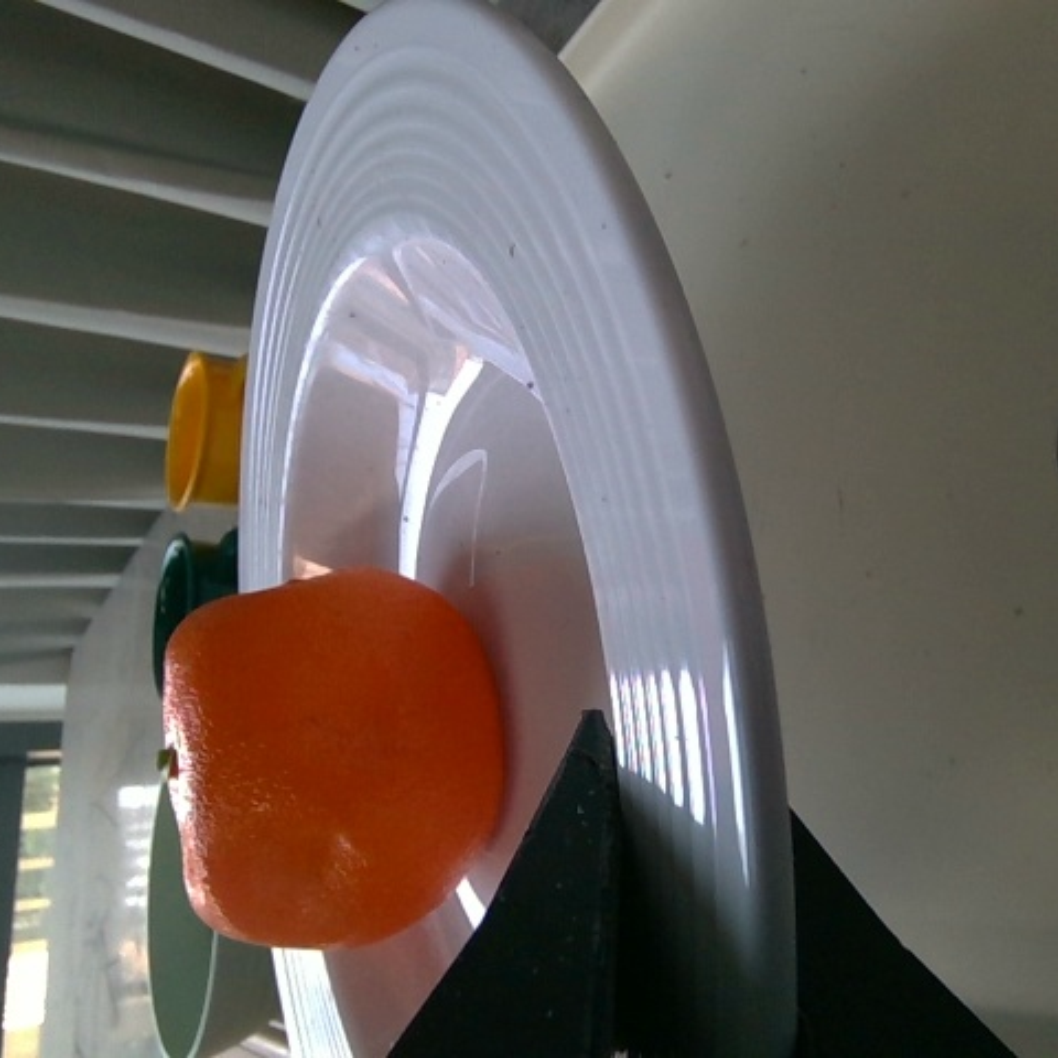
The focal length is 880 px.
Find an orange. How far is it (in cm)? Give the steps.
Location: (331, 710)
Opposite edges: (308, 580), (364, 942)
Size in pixels = √((364 - 308)² + (942 - 580)²) = 366 px
Real size ≈ 6.5 cm
Depth = focal length × real size / size in pixels = 880 × 6.5 / 366 = 15.6 cm
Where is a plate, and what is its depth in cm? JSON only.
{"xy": [483, 417], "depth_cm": 16.7}
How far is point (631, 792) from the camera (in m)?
0.08
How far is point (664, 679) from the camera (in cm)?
7.4
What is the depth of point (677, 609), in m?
0.07
